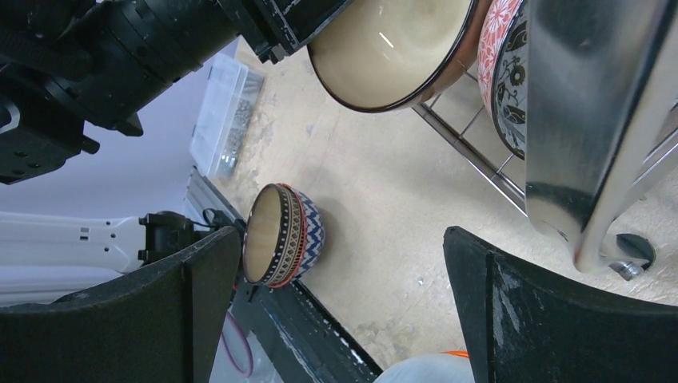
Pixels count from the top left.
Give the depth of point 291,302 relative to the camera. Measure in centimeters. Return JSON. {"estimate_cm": 44.5}
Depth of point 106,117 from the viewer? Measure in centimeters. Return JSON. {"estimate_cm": 20.8}
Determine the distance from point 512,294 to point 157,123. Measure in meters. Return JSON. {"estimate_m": 0.768}
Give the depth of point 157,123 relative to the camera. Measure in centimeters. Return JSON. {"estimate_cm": 70.3}
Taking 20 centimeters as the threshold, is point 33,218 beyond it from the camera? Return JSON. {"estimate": true}
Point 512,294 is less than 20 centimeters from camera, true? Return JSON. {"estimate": true}
